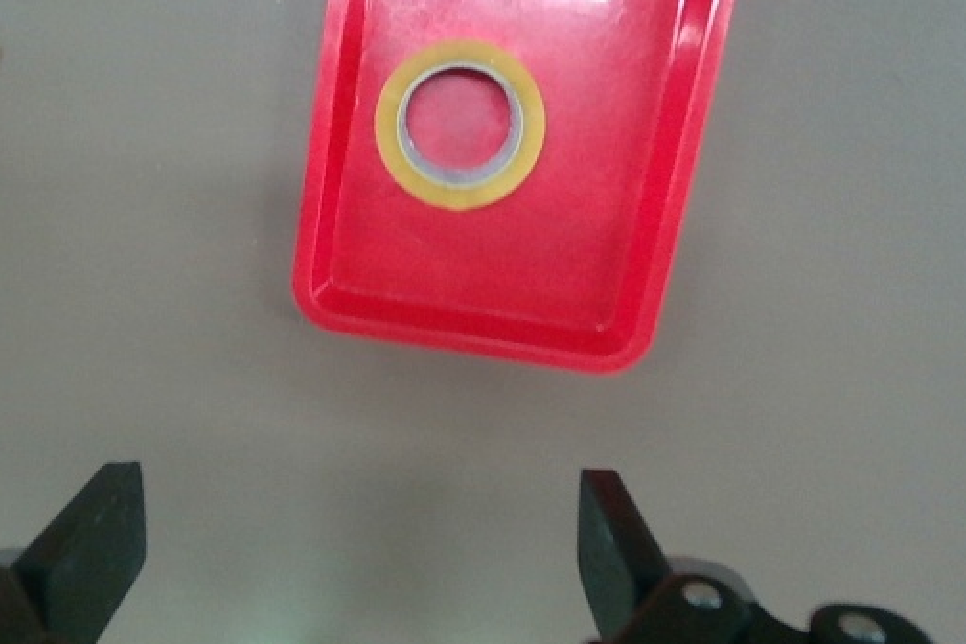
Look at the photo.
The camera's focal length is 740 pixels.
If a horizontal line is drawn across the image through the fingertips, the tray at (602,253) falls above it.
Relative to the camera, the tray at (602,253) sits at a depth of 21.8 in.
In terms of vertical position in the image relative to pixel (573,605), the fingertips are further up.
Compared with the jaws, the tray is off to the right.
